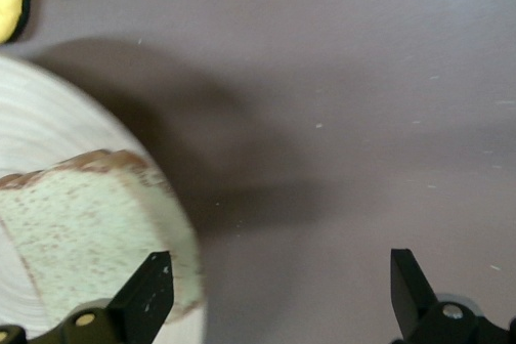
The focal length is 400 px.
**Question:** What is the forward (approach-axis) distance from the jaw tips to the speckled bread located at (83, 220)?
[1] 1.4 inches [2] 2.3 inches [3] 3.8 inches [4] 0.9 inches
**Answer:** [1]

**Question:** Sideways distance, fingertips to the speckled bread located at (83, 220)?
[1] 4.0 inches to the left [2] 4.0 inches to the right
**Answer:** [1]

